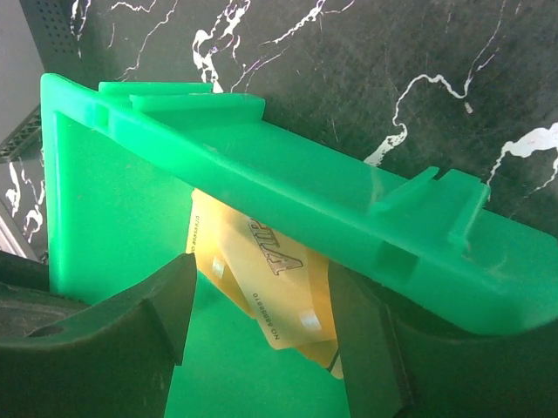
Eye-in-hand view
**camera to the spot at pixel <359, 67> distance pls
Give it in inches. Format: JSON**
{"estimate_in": 5.6}

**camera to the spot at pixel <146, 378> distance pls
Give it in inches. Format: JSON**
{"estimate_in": 3.4}

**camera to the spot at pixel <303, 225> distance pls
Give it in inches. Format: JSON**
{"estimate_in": 3.4}

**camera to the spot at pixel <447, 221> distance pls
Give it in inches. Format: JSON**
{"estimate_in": 3.7}

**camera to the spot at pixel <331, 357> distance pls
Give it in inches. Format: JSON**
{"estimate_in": 6.7}

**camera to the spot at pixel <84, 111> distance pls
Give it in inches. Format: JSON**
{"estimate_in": 4.3}

